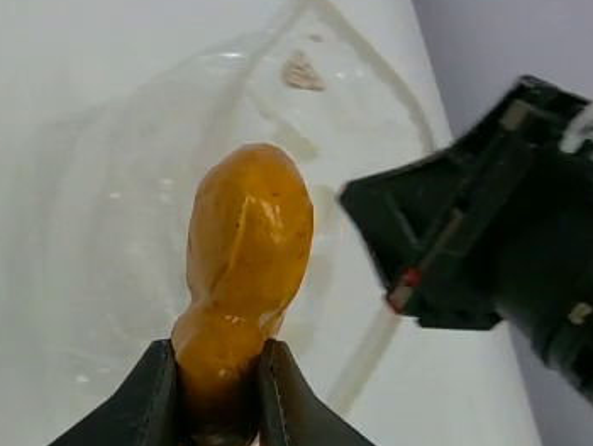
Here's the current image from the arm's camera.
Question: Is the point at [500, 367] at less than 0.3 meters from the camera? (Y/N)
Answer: N

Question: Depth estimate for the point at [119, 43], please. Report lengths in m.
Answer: 0.482 meters

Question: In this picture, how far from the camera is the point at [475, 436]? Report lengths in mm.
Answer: 607 millimeters

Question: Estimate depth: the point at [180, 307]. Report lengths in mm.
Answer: 438 millimeters

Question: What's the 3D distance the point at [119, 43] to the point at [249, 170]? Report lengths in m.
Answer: 0.395 meters

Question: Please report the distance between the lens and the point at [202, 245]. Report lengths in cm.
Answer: 12.8 centimeters

